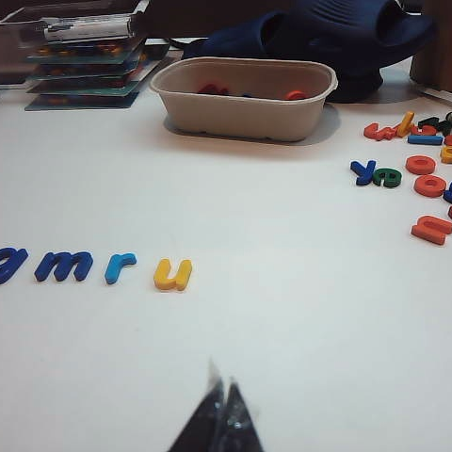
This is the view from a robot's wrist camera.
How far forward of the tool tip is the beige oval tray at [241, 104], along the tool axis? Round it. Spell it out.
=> thirty-four centimetres
